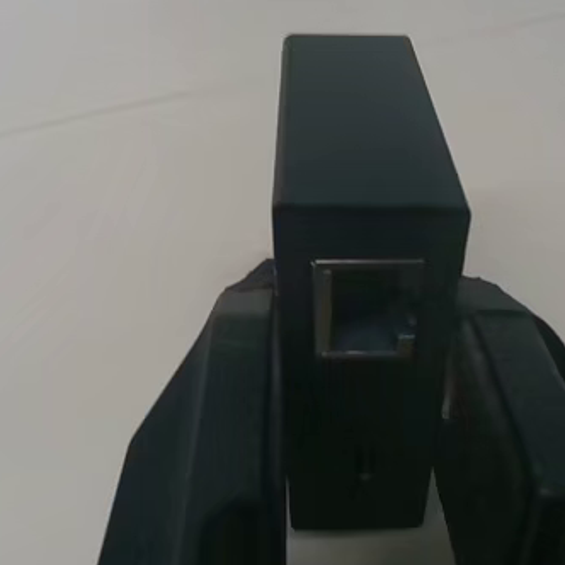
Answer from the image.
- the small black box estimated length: 7.1 centimeters
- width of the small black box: 1.9 centimeters
